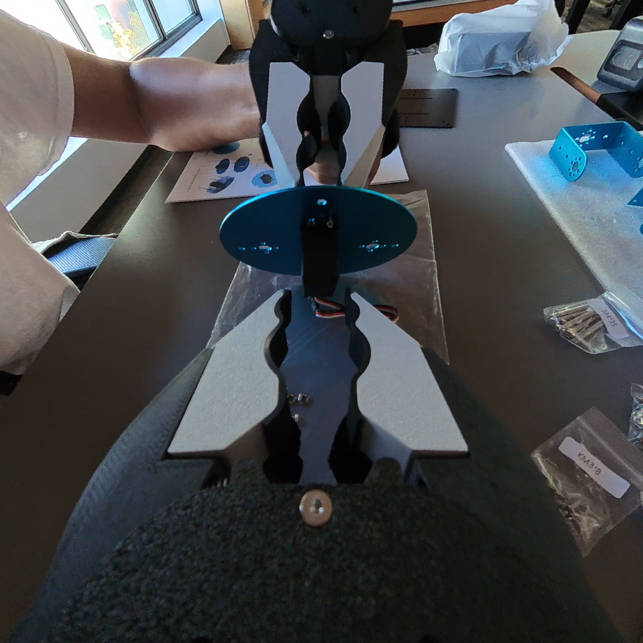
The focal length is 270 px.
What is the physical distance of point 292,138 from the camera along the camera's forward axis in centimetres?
15.3

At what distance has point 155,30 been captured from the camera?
2714 mm

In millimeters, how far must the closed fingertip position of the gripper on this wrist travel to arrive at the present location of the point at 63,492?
192

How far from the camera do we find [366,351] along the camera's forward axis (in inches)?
3.70

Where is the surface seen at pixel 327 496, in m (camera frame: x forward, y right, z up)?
(0.052, 0.001, -0.033)

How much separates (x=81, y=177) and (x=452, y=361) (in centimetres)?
233.1

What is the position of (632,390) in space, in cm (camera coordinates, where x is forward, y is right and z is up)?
(15.9, 18.3, -4.1)

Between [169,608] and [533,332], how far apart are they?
0.741ft

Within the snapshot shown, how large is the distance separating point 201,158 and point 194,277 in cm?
23.5

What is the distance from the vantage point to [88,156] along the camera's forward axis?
1.69 metres

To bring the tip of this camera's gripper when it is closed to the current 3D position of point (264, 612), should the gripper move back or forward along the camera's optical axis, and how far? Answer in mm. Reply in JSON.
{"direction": "back", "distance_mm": 114}

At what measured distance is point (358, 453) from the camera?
0.508ft

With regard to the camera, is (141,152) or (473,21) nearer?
(473,21)

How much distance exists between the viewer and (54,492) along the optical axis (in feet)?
0.53

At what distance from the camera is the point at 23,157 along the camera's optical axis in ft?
0.97

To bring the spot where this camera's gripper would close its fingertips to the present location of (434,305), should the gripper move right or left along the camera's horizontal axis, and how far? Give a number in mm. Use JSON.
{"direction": "right", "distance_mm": 87}

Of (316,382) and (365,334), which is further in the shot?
(316,382)

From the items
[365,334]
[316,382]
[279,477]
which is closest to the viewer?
[365,334]

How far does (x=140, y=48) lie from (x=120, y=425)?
12.627ft

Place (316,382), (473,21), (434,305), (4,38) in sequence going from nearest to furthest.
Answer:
(316,382), (434,305), (4,38), (473,21)

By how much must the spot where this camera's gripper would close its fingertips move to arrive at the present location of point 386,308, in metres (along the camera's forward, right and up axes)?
(0.042, 0.048, -0.006)

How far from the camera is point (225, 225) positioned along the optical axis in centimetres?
14.5

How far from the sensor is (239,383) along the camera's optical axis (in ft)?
0.26

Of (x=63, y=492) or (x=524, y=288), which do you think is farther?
(x=524, y=288)

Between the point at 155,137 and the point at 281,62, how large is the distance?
1.020 feet

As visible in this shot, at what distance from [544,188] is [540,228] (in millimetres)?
58

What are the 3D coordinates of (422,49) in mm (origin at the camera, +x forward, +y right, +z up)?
(887, 333, 895)
